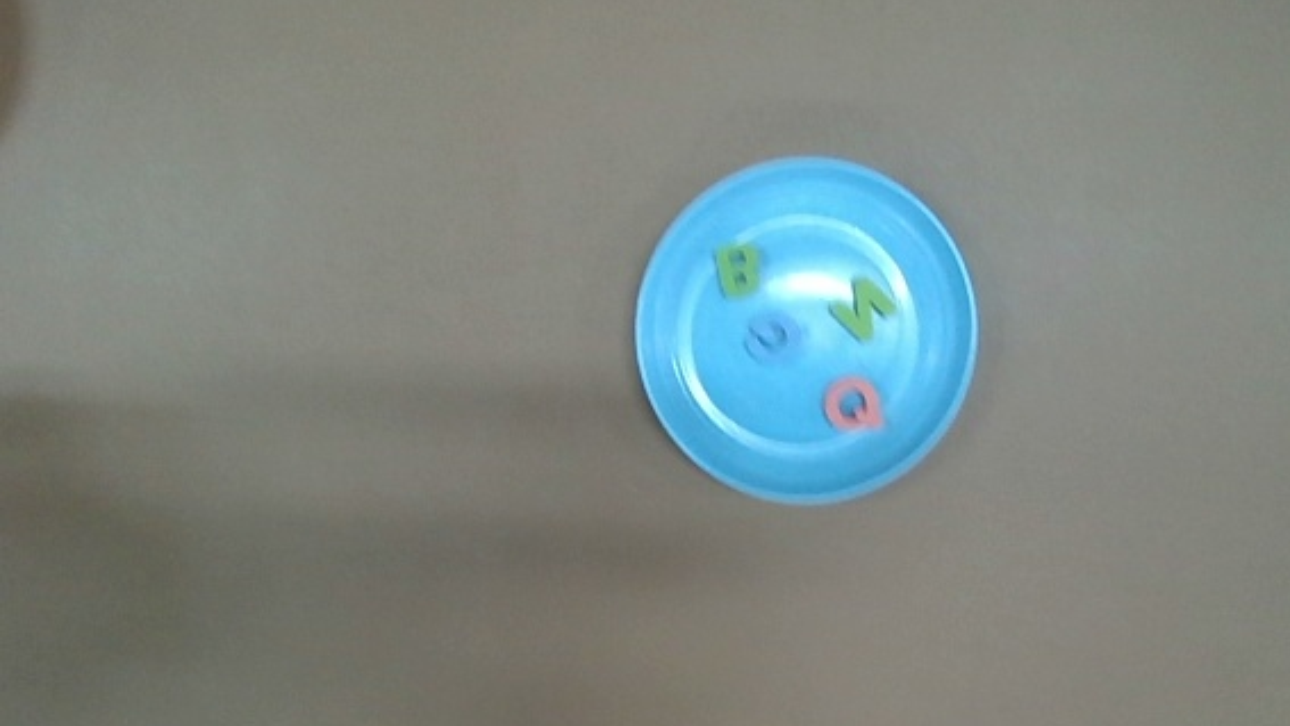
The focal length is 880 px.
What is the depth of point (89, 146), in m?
0.536
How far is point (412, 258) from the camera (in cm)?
53.8
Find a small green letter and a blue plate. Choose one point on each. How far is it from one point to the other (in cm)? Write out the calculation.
Small green letter: at (736, 260), depth ≈ 52.1 cm
Blue plate: at (806, 306), depth ≈ 52.6 cm
Offset in the image plane ≈ 4.9 cm
Depth offset = 52.6 - 52.1 = 0.5 cm
Total distance = sqrt(offset in the image plane^2 + depth offset^2) = sqrt(4.9^2 + 0.5^2) = 4.9 cm
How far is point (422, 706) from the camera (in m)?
0.583
